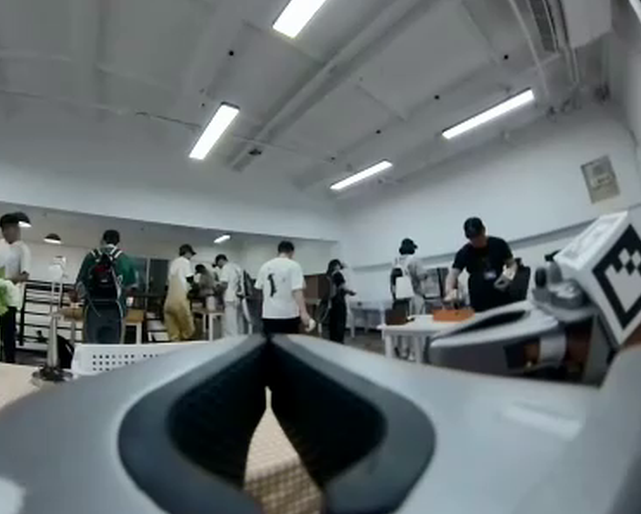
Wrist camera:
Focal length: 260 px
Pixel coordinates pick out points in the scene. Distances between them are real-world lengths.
Between the spot at pixel (279, 125) and the spot at pixel (469, 208), the distance is 353 cm.
Looking at the spot at pixel (469, 208) and the spot at pixel (272, 77), what sits nearer the lens is the spot at pixel (272, 77).
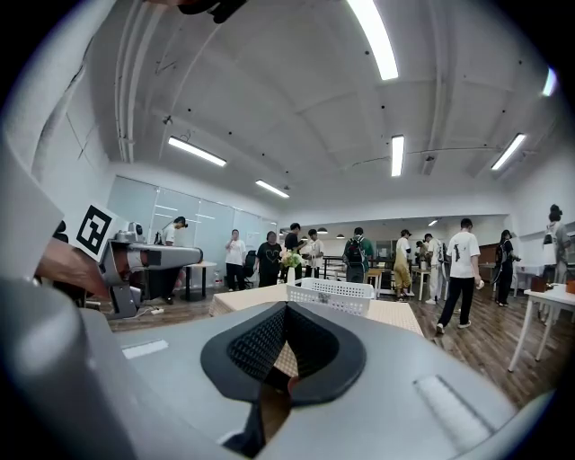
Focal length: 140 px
Between the spot at pixel (186, 170) and the spot at pixel (358, 299), the distance is 417 cm.
Looking at the spot at pixel (223, 252) and the spot at pixel (250, 249), what sits nearer the lens is the spot at pixel (223, 252).
